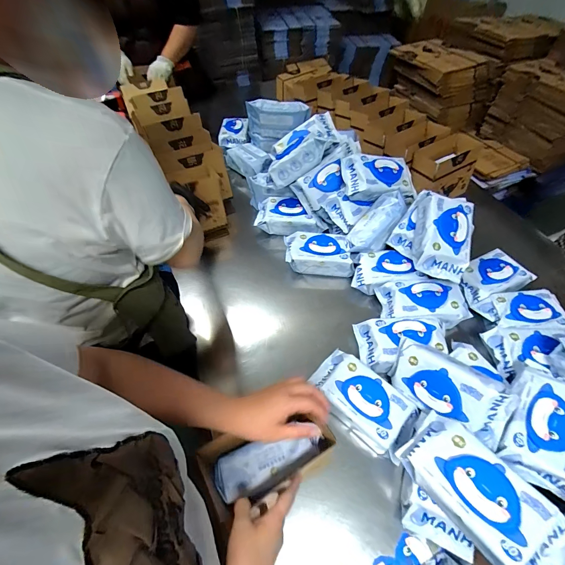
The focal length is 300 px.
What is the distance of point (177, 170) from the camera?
2.629ft

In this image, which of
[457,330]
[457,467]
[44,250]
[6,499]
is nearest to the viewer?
[6,499]

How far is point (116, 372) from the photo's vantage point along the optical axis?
0.380 meters

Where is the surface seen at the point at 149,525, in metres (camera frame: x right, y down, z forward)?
(-0.095, 0.172, 0.211)

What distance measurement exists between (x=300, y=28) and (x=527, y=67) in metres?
1.378

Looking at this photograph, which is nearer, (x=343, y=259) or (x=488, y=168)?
(x=343, y=259)

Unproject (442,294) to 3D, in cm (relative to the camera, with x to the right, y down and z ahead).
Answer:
(37.7, 2.9, 70.1)

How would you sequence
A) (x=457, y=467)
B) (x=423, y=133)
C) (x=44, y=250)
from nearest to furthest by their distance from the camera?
1. (x=44, y=250)
2. (x=457, y=467)
3. (x=423, y=133)

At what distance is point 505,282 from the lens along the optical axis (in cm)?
71.4

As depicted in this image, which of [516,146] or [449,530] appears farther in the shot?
[516,146]

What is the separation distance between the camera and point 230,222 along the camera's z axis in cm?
101.7

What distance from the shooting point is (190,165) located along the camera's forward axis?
33.01 inches

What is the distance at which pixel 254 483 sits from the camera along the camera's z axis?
46.3 centimetres

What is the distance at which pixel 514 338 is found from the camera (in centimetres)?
63.1

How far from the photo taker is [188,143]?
893 millimetres

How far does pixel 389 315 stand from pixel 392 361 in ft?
0.387

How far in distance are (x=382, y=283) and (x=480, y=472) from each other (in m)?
0.418

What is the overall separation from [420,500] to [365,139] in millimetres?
1017

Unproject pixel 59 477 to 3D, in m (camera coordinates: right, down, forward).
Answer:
(-0.144, 0.127, 0.193)

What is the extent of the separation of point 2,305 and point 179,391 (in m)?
0.266

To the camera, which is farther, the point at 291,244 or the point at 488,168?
the point at 488,168

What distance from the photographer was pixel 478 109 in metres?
1.131

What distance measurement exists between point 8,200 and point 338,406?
0.578 metres
